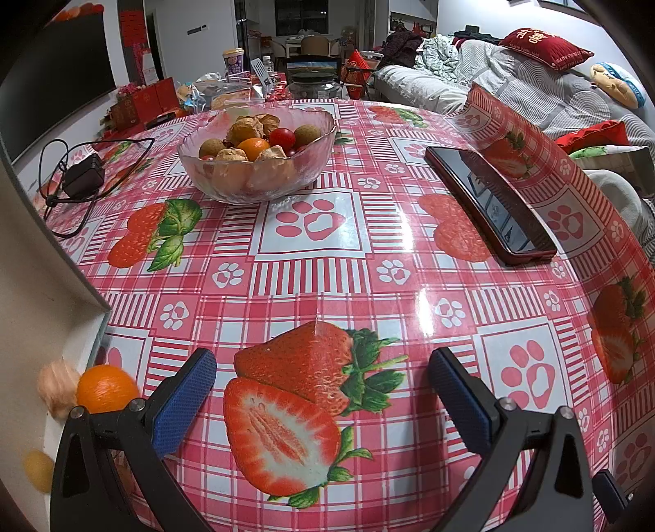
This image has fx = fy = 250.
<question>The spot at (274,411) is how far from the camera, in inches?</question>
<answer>Close to 4 in.</answer>
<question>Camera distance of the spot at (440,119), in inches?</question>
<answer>I'd estimate 12 in.</answer>
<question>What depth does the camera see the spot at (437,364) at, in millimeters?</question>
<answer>Roughly 107 mm from the viewpoint.</answer>
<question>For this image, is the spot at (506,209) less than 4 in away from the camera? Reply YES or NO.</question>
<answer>NO</answer>
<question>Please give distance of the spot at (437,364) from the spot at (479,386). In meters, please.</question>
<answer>Estimated: 0.03 m.</answer>
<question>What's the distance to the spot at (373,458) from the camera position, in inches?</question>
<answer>4 in, roughly.</answer>
